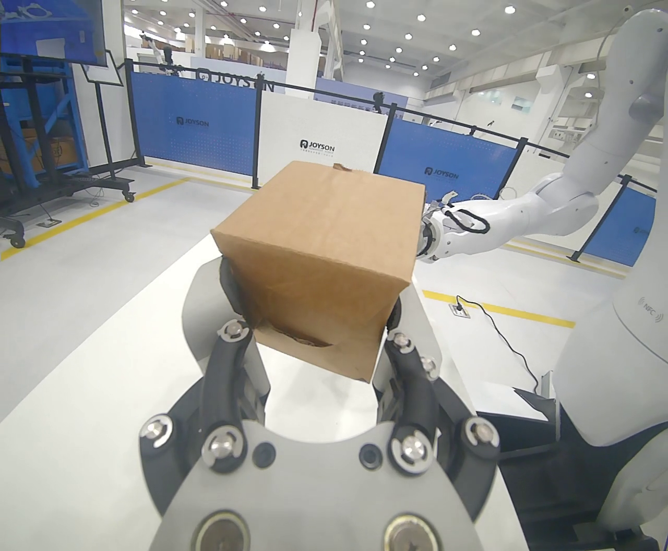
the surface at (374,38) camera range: 4897mm.
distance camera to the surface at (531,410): 676mm.
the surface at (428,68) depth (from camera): 5134mm.
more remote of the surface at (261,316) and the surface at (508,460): The surface at (508,460).
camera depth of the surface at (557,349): 1545mm.
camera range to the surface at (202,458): 55mm.
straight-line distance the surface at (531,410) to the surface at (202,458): 950mm.
